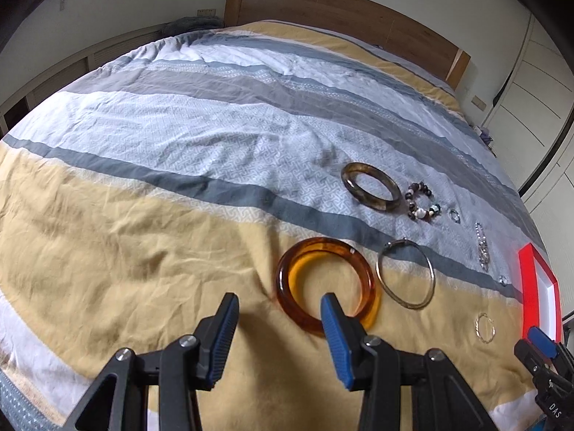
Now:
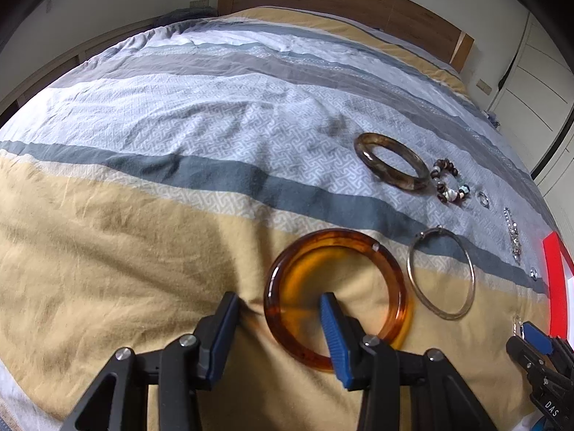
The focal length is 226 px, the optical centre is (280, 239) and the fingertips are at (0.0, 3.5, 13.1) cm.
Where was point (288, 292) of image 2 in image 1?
[289, 281]
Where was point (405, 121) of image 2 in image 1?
[388, 149]
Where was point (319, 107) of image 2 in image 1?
[315, 140]
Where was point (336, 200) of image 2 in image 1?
[324, 217]
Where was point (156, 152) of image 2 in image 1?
[187, 172]
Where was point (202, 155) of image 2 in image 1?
[227, 180]
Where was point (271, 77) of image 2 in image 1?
[277, 109]
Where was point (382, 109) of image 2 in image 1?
[369, 139]
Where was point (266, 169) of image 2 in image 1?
[275, 191]
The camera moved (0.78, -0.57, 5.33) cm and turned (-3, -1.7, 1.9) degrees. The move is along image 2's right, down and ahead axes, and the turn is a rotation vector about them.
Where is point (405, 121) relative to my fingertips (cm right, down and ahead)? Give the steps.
Same point in image 1: (388, 149)
Lens distortion: too large to triangulate
Depth by eye ≈ 22.4 cm
Right of the camera ≈ 15.8 cm
Down from the camera ≈ -14.8 cm
Offset = (right, down, depth) - fingertips = (15.8, -14.8, 22.4) - (0.0, 3.5, 13.1) = (15.8, -18.3, 9.3) cm
Would the fingertips close on that exact spot? no
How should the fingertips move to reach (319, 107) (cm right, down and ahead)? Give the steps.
Same point in image 1: (315, 140)
Lens distortion: too large to triangulate
Depth by eye ≈ 19.5 cm
Right of the camera ≈ 3.9 cm
Down from the camera ≈ -13.1 cm
Offset = (right, down, depth) - fingertips = (3.9, -13.1, 19.5) - (0.0, 3.5, 13.1) = (3.9, -16.6, 6.4) cm
Would the fingertips close on that exact spot? no
